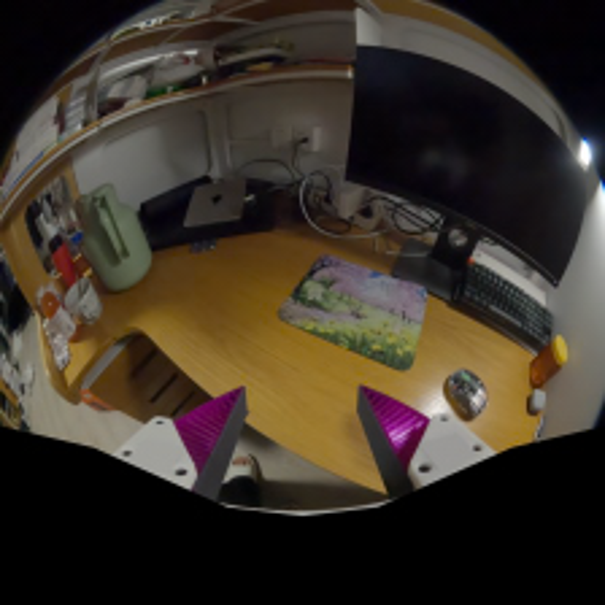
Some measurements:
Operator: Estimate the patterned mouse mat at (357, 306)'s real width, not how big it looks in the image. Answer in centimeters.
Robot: Roughly 26.9 cm.
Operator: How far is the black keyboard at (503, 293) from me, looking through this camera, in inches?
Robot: Roughly 15.9 in.
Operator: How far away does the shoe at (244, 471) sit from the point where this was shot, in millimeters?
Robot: Roughly 775 mm.
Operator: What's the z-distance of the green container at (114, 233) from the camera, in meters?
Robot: Roughly 0.341 m.
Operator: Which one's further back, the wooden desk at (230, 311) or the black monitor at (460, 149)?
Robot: The wooden desk.
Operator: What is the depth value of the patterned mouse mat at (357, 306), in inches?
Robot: Roughly 18.1 in.
